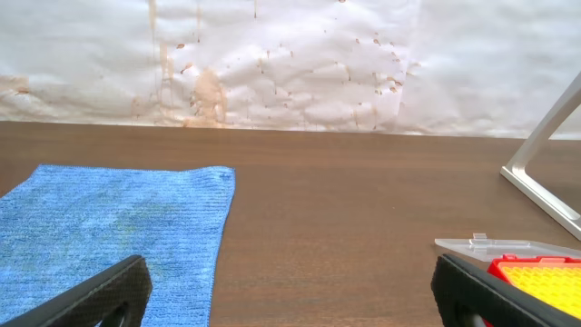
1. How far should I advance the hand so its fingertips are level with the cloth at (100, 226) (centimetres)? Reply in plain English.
18.8 centimeters more.
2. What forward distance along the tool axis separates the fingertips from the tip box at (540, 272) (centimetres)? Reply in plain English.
Roughly 12.5 centimeters.
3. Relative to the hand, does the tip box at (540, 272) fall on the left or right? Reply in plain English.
Hmm, right.
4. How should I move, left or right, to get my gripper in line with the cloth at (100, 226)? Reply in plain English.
Left, judging by the image.
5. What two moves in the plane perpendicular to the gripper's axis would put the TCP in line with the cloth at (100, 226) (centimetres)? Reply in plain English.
To line the gripper up with the cloth at (100, 226) in its own frame, it should move 22.8 centimeters to the left and 14.3 centimeters down.
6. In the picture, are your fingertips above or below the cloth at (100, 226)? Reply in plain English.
In the picture, the fingertips are below the cloth at (100, 226).
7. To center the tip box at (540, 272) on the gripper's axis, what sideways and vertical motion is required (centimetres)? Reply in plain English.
The gripper should go 21.1 centimeters to the right and 11.9 centimeters down.
